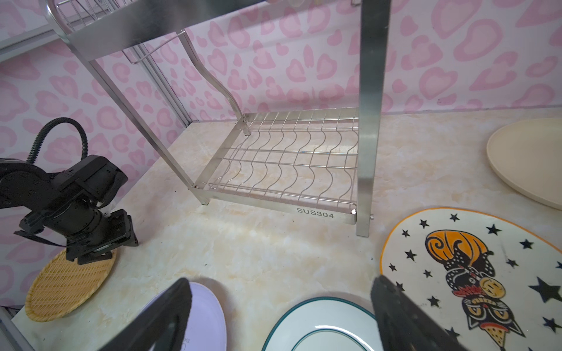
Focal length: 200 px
The way the white plate near (326, 323) must go, vertically in the frame, to land at the rack near (293, 162) is up.
In distance from the camera, the white plate near (326, 323) compared with the rack near (293, 162) is closer.
In image coordinates, the rack near (293, 162) lies on the following side of the gripper: right.
In the image, the sideways direction away from the white plate near (326, 323) for the gripper is left.
